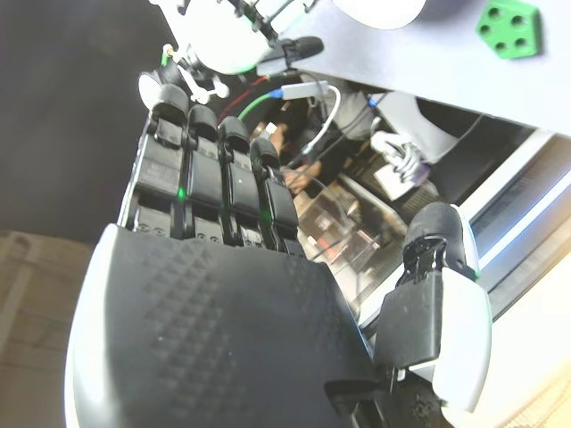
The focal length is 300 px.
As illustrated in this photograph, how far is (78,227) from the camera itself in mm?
1079

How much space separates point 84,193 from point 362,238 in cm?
169.8

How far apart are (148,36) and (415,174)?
0.947 metres

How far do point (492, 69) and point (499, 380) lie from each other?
427 mm

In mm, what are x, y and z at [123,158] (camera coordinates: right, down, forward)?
(-583, -266, 1004)

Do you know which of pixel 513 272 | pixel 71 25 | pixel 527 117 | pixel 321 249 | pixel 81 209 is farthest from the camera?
pixel 321 249

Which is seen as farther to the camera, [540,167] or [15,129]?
[15,129]

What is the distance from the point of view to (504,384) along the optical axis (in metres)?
0.434

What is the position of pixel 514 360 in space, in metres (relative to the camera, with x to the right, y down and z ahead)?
(0.327, 0.186, 0.428)

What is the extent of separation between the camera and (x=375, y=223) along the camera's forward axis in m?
1.996

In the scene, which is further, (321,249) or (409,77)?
(321,249)

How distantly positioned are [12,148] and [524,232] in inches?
47.42

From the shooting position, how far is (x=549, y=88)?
0.258 m

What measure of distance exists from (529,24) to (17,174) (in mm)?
1167

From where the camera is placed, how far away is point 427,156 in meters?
1.014

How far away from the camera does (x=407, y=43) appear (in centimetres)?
34.9

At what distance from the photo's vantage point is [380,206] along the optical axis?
73.82 inches

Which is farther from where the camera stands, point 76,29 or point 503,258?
point 76,29

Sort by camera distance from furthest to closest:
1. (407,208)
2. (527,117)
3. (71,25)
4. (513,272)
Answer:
1. (407,208)
2. (71,25)
3. (513,272)
4. (527,117)

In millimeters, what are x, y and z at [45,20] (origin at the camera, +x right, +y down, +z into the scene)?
(-577, -501, 656)

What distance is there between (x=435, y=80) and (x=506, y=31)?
13.6cm

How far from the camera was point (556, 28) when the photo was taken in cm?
21.2

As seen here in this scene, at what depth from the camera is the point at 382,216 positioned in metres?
1.908
